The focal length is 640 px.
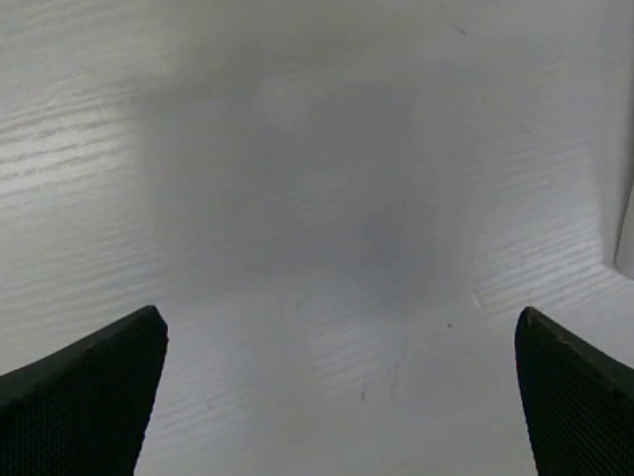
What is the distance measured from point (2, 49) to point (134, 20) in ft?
0.152

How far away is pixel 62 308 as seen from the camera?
25.5 centimetres

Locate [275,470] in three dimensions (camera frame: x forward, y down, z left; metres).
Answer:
(0.288, 0.106, 0.019)

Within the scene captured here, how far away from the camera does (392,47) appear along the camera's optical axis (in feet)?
0.811

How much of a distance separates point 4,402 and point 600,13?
25.8cm

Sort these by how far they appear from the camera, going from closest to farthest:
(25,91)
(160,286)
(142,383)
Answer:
(142,383)
(25,91)
(160,286)

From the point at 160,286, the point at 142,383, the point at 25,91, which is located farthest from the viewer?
the point at 160,286

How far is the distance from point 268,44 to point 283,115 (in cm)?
2.7

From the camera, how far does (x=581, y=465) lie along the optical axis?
0.100m

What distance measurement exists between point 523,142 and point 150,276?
0.164 m

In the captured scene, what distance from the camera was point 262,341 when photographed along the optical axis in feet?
0.889

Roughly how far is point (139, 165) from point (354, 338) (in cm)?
11.4

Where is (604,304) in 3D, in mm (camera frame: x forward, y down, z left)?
(292, 32, -137)

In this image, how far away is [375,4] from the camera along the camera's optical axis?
0.242 m

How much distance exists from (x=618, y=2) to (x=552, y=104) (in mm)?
49

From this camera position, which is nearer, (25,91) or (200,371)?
(25,91)

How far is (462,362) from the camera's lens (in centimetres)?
28.8

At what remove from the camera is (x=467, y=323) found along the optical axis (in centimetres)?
28.3

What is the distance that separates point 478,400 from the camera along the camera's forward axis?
0.967 ft

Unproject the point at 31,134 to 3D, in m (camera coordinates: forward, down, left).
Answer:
(0.237, -0.037, 0.103)

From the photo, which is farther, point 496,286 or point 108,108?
point 496,286

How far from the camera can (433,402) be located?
0.956 feet

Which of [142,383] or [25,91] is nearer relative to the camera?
[142,383]
